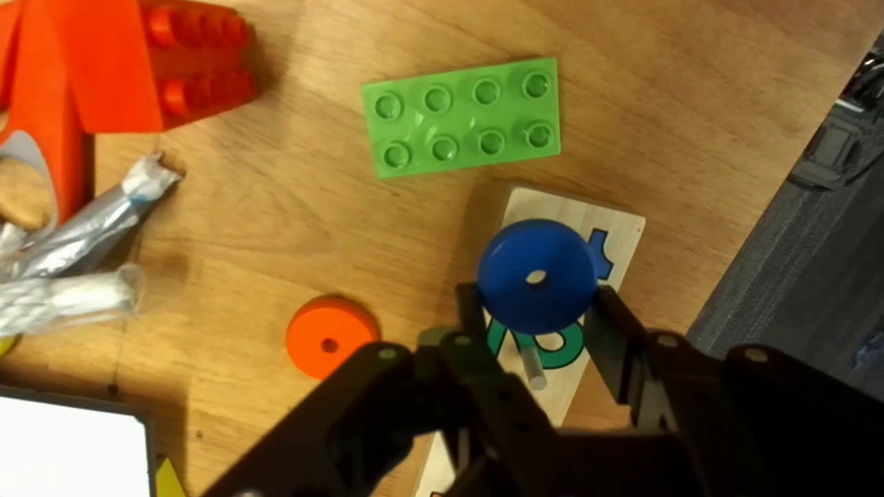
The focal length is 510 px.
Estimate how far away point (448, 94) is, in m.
0.163
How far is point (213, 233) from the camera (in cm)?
20.3
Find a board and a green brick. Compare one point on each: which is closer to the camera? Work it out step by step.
Board: pixel (612, 228), depth ≈ 19.2 cm
Green brick: pixel (467, 118), depth ≈ 16.9 cm
Comparison: 16.9 < 19.2
Closer: green brick
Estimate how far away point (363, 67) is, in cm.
18.1
